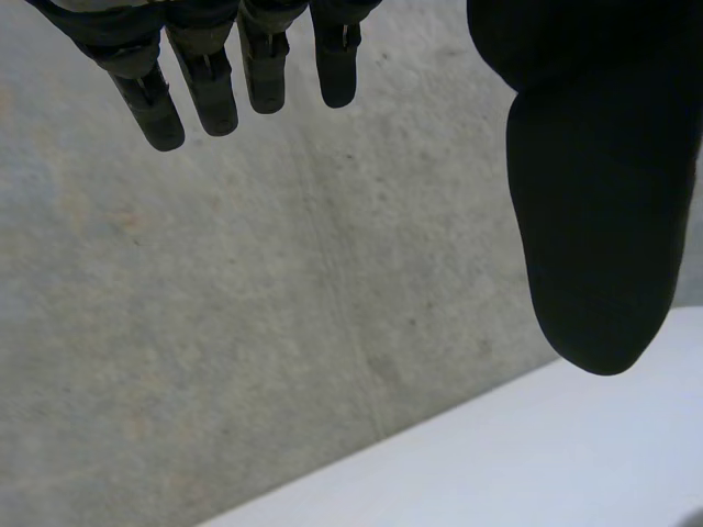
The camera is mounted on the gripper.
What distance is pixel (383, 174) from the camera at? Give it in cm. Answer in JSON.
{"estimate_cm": 67.9}
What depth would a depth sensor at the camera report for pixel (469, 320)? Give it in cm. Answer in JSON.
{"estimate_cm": 70.9}
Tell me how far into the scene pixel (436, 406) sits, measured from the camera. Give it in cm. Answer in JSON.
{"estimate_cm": 67.7}
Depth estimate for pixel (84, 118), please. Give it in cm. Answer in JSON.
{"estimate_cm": 55.1}
